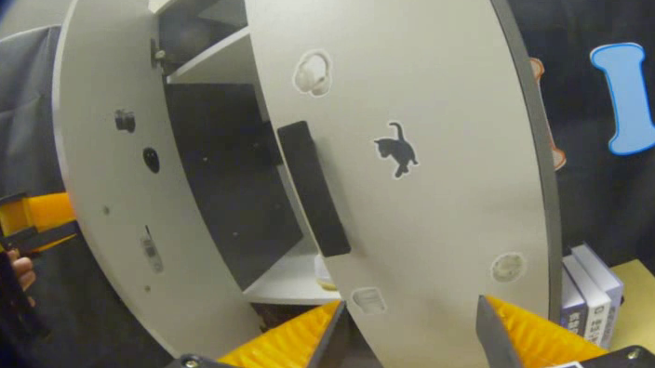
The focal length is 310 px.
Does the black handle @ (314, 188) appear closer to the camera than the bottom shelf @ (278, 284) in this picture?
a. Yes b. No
a.
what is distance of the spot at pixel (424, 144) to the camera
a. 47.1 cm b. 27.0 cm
b.
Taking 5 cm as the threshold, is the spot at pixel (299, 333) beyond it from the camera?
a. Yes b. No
a.
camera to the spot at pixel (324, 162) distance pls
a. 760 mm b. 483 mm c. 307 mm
c.
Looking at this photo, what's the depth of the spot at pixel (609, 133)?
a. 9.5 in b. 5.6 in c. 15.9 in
c.
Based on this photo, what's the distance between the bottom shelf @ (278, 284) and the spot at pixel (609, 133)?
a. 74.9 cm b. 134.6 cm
a.
